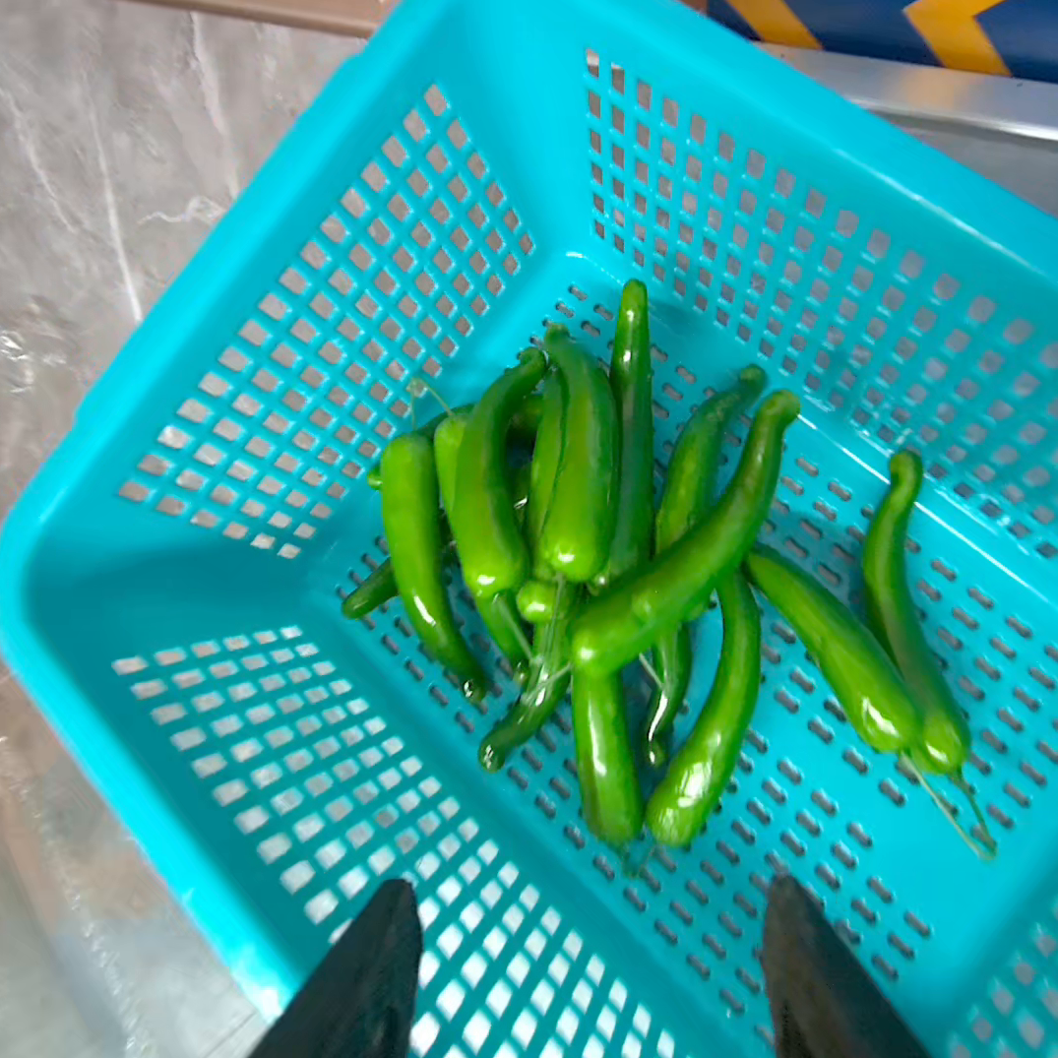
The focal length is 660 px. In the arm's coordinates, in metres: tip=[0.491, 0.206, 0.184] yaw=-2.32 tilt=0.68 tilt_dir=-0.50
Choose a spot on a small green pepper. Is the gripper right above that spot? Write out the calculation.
Small green pepper: pixel (702, 768)
Going straight down, the gripper lands at: (671, 778)
Error right in the picture ≈ 0.011 m
Error up in the picture ≈ 0.004 m
Picture right, in the arm's axes = (cos(yaw), sin(yaw)) = (cos(-2.32), sin(-2.32)) = (-0.681, -0.732)
Picture up, in the arm's axes = (-sin(yaw), cos(yaw)) = (0.732, -0.681)
Move = error right × picture right + error up × picture up = 0.011 × (-0.681, -0.732) + 0.004 × (0.732, -0.681) = (-0.005, -0.011) m
Goal = tip + move = (0.491, 0.206) + (-0.005, -0.011) = (0.486, 0.195) m
Length of the move = √((-0.005)² + (-0.011)²) = 0.012 m
Lined up (within 0.02 m)? 0.012 < 0.02, so yes
